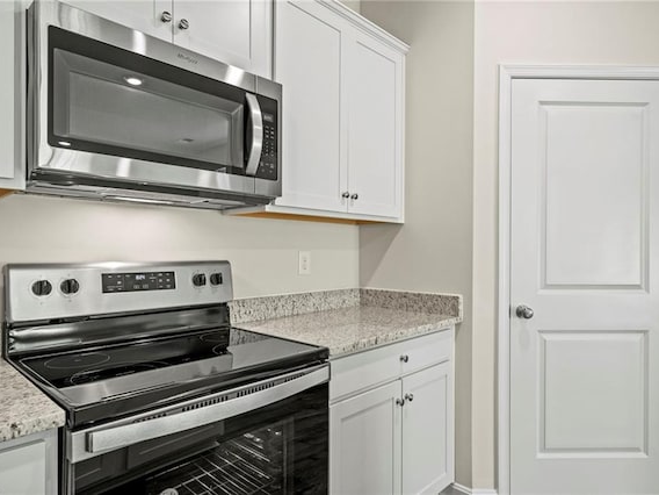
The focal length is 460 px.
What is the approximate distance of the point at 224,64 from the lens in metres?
1.57

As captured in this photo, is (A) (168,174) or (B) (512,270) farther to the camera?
(B) (512,270)

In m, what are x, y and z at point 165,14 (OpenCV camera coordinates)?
(-0.51, -0.72, 1.44)

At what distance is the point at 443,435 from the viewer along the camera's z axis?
224 cm

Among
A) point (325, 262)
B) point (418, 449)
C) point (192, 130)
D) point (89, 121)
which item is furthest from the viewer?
point (325, 262)

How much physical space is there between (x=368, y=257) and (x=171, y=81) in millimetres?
1539

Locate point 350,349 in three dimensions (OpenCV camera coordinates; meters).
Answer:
(0.08, 0.36, 1.65)

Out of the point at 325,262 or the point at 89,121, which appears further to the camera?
the point at 325,262

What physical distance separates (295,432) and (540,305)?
1.48 m

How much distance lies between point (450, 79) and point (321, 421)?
179cm

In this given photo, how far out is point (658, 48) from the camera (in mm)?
2295

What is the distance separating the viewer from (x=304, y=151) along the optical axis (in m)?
1.94

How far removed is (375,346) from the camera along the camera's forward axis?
1.78m

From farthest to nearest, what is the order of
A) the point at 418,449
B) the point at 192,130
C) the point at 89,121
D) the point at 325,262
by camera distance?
the point at 325,262 > the point at 418,449 > the point at 192,130 > the point at 89,121

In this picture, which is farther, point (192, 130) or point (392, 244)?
point (392, 244)

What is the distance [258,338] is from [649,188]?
202 centimetres

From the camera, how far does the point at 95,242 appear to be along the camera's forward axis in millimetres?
1583

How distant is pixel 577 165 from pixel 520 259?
1.79 feet

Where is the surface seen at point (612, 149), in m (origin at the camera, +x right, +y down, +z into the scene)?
(1.40, -0.49, 2.30)

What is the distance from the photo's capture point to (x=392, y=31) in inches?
102

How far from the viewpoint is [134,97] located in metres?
1.34

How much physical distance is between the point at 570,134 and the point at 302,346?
1.75 m

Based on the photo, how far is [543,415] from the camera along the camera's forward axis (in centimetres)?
232
